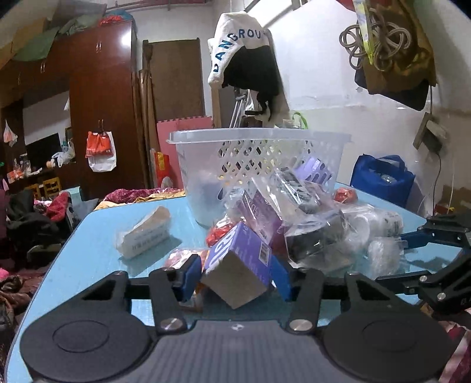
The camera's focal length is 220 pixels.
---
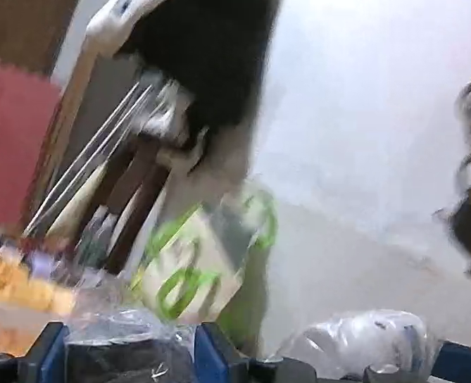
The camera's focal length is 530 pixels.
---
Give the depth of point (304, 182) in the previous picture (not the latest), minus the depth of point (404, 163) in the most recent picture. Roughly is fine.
-72 cm.
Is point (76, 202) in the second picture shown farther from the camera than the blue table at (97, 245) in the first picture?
Yes.
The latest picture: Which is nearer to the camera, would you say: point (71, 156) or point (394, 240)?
Point (394, 240).
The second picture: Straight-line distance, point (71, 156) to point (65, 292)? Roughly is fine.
144 cm.
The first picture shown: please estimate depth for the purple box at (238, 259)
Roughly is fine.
13 cm.
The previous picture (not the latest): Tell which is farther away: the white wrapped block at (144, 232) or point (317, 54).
Point (317, 54).
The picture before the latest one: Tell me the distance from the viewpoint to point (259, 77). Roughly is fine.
123 cm.
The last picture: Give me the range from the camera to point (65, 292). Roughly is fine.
115 cm.
